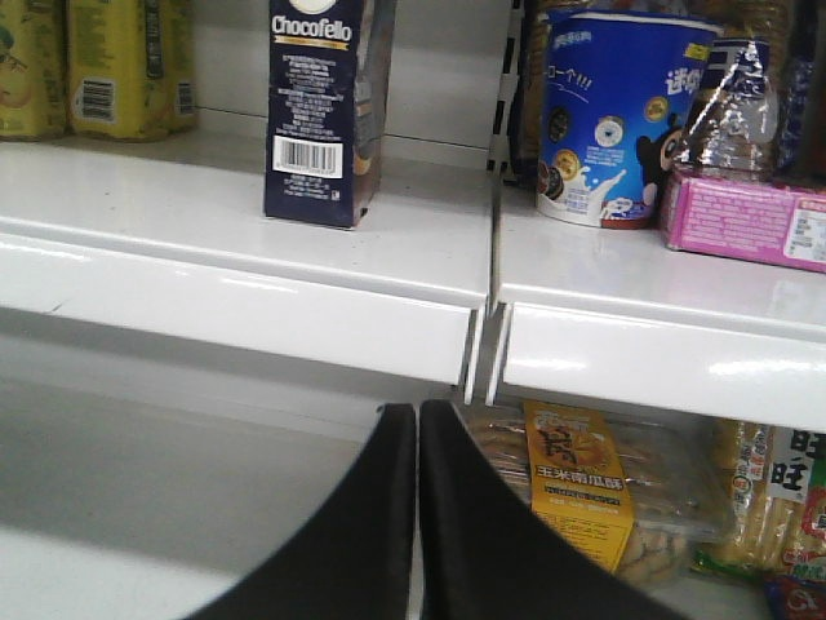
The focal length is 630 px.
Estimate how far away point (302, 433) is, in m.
0.669
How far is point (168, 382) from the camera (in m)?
0.681
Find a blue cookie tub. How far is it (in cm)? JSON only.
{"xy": [618, 116], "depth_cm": 33.0}
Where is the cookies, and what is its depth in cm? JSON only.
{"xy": [320, 109], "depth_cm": 27.5}
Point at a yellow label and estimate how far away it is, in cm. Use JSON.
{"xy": [581, 485], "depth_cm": 48.0}
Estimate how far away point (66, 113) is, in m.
0.447
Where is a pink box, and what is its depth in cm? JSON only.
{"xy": [749, 213], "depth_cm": 29.5}
